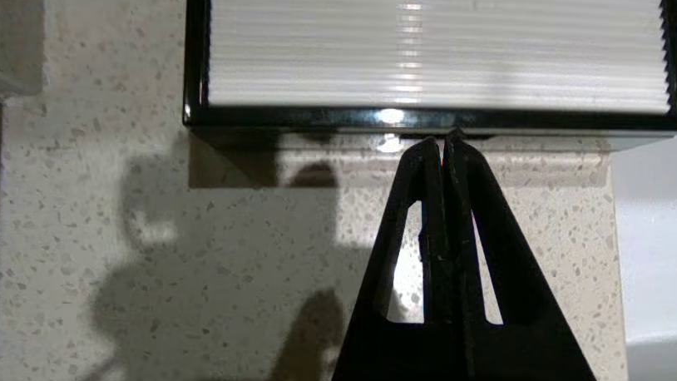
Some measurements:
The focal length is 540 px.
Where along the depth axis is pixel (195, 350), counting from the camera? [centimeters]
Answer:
27.9 cm
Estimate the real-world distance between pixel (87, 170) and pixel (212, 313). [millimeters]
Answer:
96 mm
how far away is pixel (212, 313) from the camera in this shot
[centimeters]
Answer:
28.2 cm
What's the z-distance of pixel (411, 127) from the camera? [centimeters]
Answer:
23.2 cm
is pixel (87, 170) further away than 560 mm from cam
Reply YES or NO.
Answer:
NO
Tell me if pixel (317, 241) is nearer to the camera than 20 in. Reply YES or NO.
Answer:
YES
